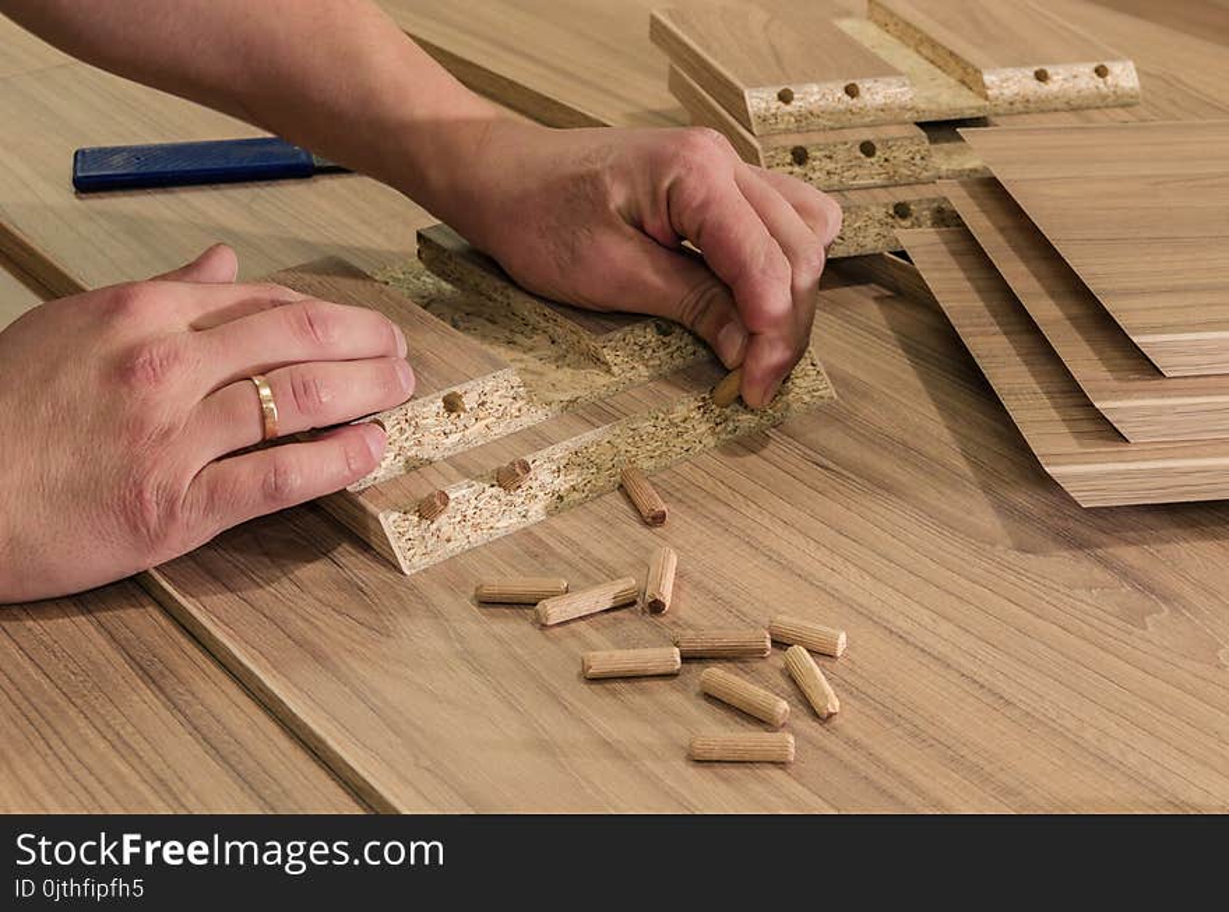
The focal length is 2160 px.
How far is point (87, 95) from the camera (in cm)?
98.0
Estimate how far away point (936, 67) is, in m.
0.907
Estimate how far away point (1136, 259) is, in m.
0.716
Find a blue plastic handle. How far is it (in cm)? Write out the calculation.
Pixel: (187, 162)
Edges: (73, 171), (310, 157)
Apparent size = √((310 - 73)² + (171 - 157)²) = 237 px
Actual size ≈ 9.8 cm
Depth = focal length × actual size / apparent size = 2160 × 9.8 / 237 = 89.3 cm
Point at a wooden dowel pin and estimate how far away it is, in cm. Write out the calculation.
Pixel: (743, 747)
Edges: (692, 747), (792, 746)
Apparent size = √((792 - 692)² + (747 - 746)²) = 100 px
Actual size ≈ 2.8 cm
Depth = focal length × actual size / apparent size = 2160 × 2.8 / 100 = 60.5 cm
